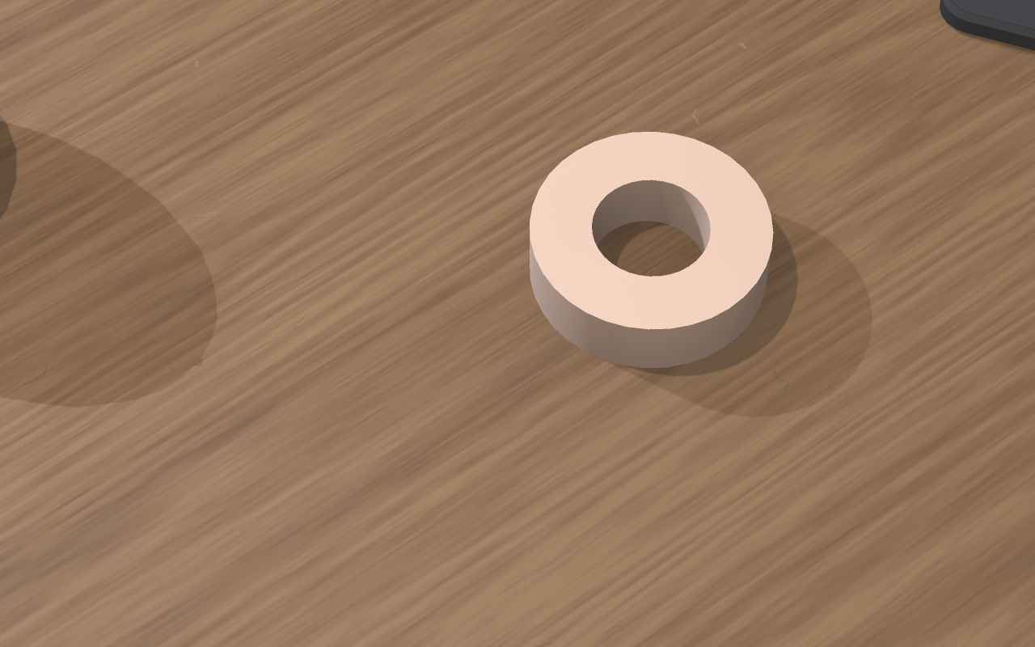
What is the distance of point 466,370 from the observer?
59.6 cm

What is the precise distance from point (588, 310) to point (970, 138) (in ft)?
0.440

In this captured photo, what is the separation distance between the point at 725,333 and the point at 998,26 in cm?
13.7

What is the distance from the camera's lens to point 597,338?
59.0cm

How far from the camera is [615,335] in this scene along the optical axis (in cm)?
58.6

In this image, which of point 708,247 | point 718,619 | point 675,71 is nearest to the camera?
point 718,619

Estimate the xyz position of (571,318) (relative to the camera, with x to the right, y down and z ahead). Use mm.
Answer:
(14, -1, 591)

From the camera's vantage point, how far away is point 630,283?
588 mm

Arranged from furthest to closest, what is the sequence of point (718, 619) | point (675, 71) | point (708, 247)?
point (675, 71) → point (708, 247) → point (718, 619)

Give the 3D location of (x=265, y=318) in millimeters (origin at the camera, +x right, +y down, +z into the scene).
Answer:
(-69, -1, 606)

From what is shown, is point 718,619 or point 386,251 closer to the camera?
point 718,619

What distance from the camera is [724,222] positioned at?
599mm

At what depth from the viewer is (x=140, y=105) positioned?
0.647 metres

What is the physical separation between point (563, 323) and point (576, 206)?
0.032m

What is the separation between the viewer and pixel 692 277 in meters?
0.589

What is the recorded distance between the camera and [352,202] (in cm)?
62.7

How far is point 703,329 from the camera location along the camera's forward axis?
0.585 meters

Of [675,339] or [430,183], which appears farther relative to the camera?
[430,183]

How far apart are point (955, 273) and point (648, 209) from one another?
86mm

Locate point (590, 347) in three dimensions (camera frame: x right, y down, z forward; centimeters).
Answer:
(2.0, 0.6, 59.6)

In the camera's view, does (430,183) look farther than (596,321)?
Yes

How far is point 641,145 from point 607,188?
0.057 feet
